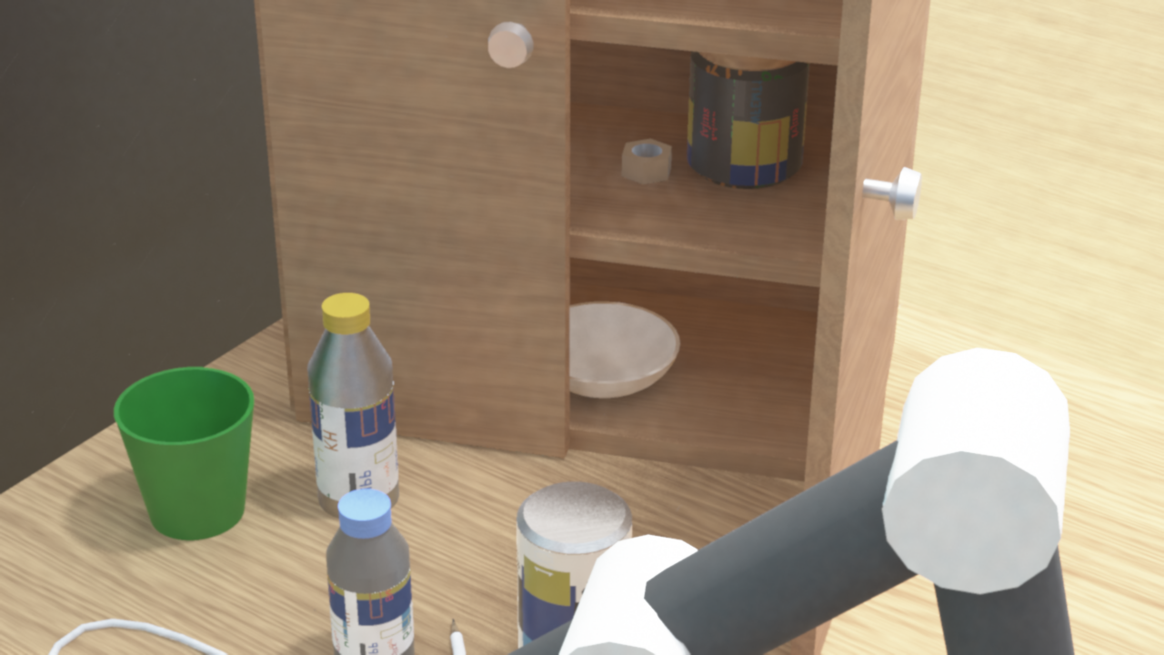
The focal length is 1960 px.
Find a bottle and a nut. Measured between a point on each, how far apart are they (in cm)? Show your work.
Bottle: pixel (352, 406), depth ≈ 126.0 cm
Nut: pixel (647, 161), depth ≈ 133.9 cm
Offset across the image ≈ 25.2 cm
Depth offset = 133.9 - 126.0 = 7.9 cm
Straight-line distance = sqrt(offset across the image^2 + depth offset^2) = sqrt(25.2^2 + 7.9^2) = 26.4 cm
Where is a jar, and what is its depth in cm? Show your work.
Pixel: (746, 119)
Edge pixels: (689, 118), (804, 126)
Size in the image = sqrt((804 - 689)^2 + (126 - 118)^2) = 115 px
True size ≈ 7.8 cm
Distance from the camera = focal length * true size / size in the image = 1960 * 7.8 / 115 = 132.9 cm
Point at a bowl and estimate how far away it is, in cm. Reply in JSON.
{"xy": [617, 348], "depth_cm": 144.8}
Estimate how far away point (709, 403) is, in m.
1.398
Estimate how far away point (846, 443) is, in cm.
114.0
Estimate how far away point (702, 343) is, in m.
1.465
